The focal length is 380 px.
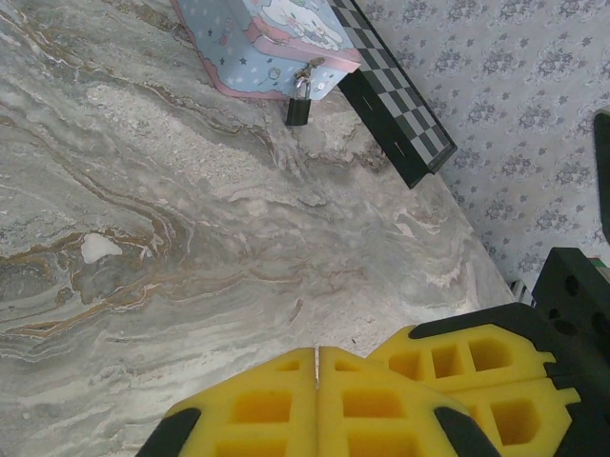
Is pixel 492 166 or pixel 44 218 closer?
pixel 44 218

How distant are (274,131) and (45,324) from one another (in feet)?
0.89

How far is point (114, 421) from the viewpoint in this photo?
184 mm

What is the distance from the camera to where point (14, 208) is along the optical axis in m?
0.20

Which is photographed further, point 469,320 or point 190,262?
point 190,262

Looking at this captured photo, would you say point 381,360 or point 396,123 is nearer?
point 381,360

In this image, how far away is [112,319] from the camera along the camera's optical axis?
0.20 meters

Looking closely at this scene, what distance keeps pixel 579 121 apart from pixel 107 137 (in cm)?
68.3

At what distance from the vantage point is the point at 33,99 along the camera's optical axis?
23.1 centimetres

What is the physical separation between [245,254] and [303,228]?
7.7cm

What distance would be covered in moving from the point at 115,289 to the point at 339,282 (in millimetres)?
195

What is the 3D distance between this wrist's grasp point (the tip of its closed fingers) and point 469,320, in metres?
0.06

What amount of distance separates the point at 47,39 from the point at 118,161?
101 millimetres

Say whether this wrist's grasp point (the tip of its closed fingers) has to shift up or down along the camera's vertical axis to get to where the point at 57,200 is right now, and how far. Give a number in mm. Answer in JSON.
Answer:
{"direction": "up", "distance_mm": 52}

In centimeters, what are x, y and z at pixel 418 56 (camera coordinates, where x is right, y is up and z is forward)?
(21.0, 33.2, 71.5)

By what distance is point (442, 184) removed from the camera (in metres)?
0.65

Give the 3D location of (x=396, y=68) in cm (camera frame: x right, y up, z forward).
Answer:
(14.8, 27.6, 63.6)

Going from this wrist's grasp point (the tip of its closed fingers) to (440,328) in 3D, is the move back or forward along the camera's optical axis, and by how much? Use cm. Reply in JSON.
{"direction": "forward", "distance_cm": 2.7}

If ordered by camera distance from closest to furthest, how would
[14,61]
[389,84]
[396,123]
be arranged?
[14,61], [396,123], [389,84]

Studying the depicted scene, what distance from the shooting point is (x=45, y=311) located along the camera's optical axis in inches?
7.31

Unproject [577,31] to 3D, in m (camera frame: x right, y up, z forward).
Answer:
(0.417, 0.308, 0.577)

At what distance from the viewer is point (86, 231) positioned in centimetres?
21.7

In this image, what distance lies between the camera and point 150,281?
0.23 meters

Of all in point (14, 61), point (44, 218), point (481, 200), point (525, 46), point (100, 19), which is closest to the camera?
point (44, 218)

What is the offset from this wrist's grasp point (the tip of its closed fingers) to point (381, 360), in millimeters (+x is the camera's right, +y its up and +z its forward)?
(21, -6, 24)

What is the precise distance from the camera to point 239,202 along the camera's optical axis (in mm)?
309

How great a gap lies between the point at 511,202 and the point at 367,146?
0.34m
